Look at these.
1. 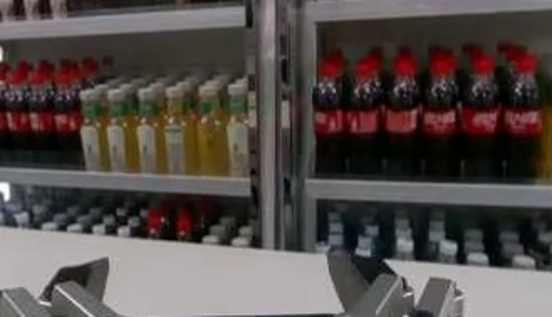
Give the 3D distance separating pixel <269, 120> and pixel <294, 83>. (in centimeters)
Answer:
Roughly 13.0 cm.
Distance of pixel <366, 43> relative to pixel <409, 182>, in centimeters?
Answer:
Roughly 41.4 cm.
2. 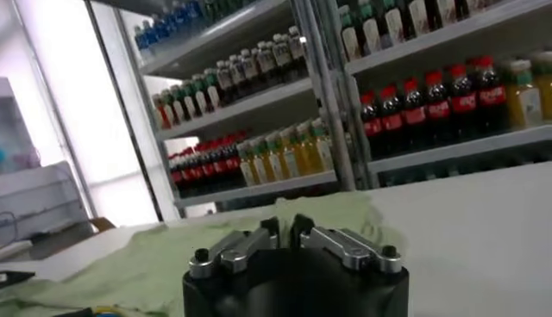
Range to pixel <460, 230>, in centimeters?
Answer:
Roughly 29.2 cm.
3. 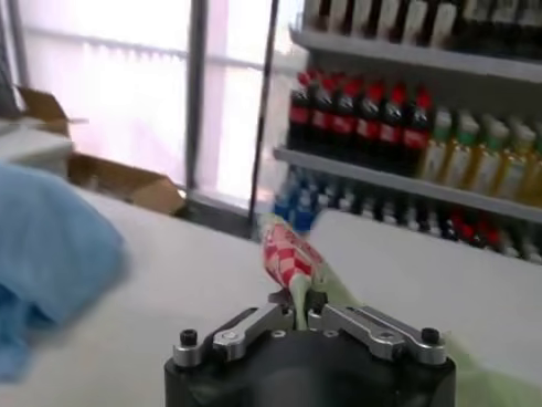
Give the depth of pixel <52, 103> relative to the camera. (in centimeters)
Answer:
Roughly 205.0 cm.
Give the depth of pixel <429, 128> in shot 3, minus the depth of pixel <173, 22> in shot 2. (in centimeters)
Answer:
-26.0 cm.
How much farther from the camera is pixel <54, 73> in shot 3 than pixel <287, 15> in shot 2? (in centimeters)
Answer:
93.5 cm.
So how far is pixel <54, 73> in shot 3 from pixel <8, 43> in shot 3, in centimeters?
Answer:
Roughly 31.6 cm.
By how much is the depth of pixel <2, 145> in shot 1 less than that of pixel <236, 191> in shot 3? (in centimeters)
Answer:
75.8 cm.
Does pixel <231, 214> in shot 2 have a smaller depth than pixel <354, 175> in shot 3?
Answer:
Yes.
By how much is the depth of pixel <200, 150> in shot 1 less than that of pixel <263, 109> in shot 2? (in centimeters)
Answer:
26.2 cm.
